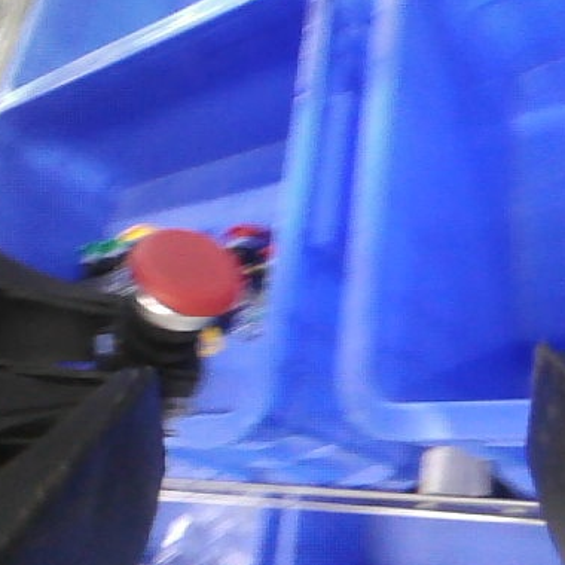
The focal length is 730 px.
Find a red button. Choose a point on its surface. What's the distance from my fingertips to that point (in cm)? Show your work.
Where the fingertips would meet: pixel (348, 414), depth ≈ 11.7 cm
Red button: pixel (183, 268), depth ≈ 23.8 cm
Ahead = object depth − fingertip depth = 23.8 − 11.7 = 12.1 cm
Right of the fingertips ≈ -5.0 cm
Down from the fingertips ≈ -1.4 cm
Straight-line distance = √(ahead² + right² + down²) = √(12.1² + (-5.0)² + (-1.4)²) = 13.2 cm
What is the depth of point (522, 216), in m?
0.500
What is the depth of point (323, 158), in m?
0.418
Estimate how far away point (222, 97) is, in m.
0.638
